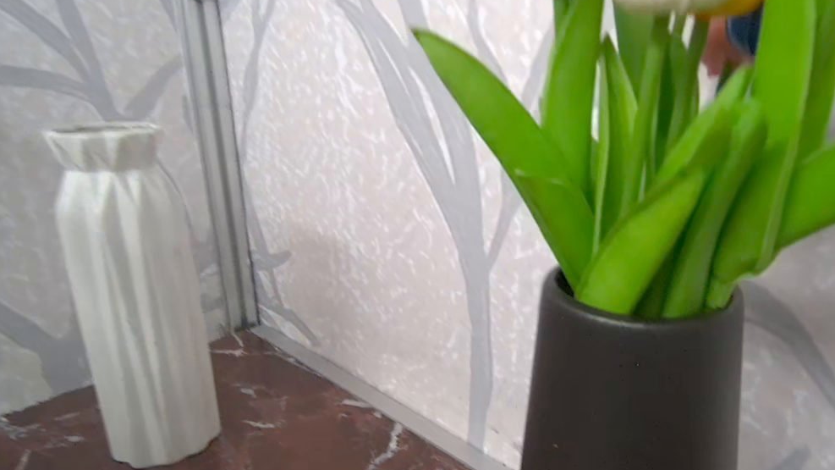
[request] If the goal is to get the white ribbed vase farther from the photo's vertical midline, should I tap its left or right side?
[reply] right
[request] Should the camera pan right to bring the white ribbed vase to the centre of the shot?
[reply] no
